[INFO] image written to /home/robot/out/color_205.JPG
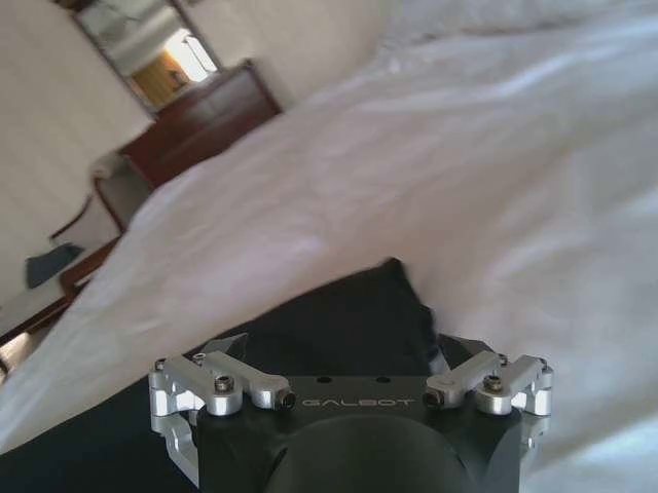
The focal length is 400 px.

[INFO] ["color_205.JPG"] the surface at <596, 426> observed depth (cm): 17
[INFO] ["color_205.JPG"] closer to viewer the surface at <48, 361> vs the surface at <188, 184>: surface at <48, 361>
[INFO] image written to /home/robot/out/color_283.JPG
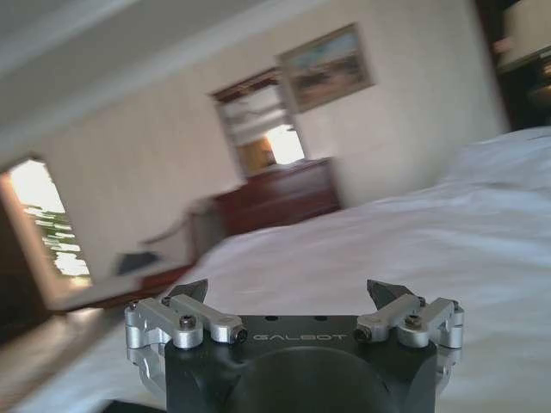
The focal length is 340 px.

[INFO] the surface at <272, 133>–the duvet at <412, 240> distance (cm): 283
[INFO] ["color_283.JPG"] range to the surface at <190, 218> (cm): 298
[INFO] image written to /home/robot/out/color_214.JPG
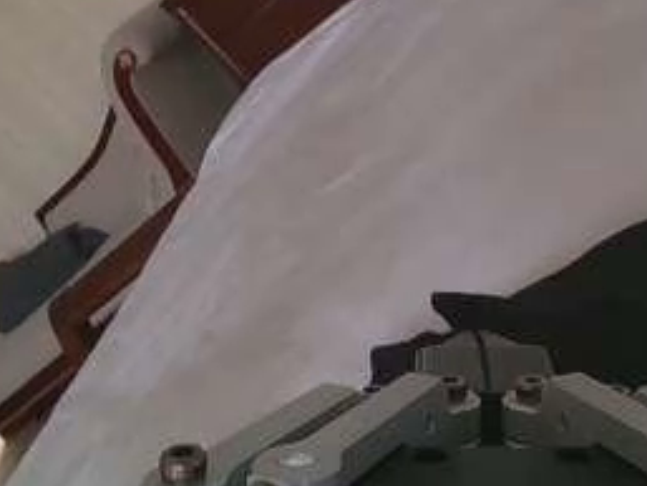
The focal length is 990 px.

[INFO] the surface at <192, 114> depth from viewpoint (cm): 312
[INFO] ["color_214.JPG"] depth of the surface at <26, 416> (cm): 381
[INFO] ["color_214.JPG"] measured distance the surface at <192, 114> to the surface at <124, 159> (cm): 67
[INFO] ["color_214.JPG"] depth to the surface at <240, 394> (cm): 53
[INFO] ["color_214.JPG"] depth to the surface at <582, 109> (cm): 47
